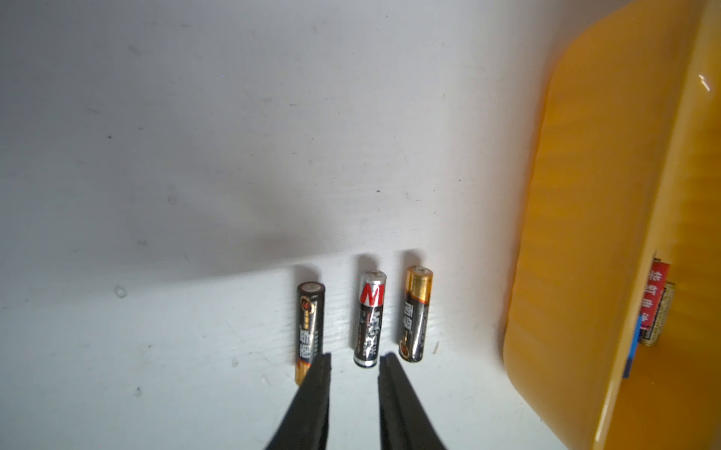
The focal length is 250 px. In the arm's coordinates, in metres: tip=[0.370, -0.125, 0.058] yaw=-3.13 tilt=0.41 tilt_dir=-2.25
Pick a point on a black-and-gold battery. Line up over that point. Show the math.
Black-and-gold battery: pixel (311, 291)
Going straight down, the gripper lands at: (335, 306)
Offset right in the picture: about -0.014 m
Offset up in the picture: about 0.014 m
Picture right, in the arm's axes = (cos(yaw), sin(yaw)) = (cos(-3.13), sin(-3.13)) = (-1.000, -0.012)
Picture up, in the arm's axes = (-sin(yaw), cos(yaw)) = (0.012, -1.000)
Move = offset right * picture right + offset up * picture up = -0.014 * (-1.000, -0.012) + 0.014 * (0.012, -1.000) = (0.014, -0.014) m
New position = tip + move = (0.370, -0.125) + (0.014, -0.014) = (0.384, -0.139) m
Distance to move = sqrt(0.014^2 + (-0.014)^2) = 0.01980 m
Lined up to begin with (within 0.02 m)? 0.01980 < 0.02, so yes
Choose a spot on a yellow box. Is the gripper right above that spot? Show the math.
Yellow box: pixel (624, 194)
Going straight down, the gripper lands at: (335, 306)
Offset right in the picture: about 0.104 m
Offset up in the picture: about 0.059 m
Picture right, in the arm's axes = (cos(yaw), sin(yaw)) = (cos(-3.13), sin(-3.13)) = (-1.000, -0.012)
Picture up, in the arm's axes = (-sin(yaw), cos(yaw)) = (0.012, -1.000)
Move = offset right * picture right + offset up * picture up = 0.104 * (-1.000, -0.012) + 0.059 * (0.012, -1.000) = (-0.103, -0.060) m
New position = tip + move = (0.370, -0.125) + (-0.103, -0.060) = (0.267, -0.185) m
Distance to move = sqrt((-0.103)^2 + (-0.060)^2) = 0.119 m
Lined up (within 0.02 m)? 0.119 >= 0.02, so no
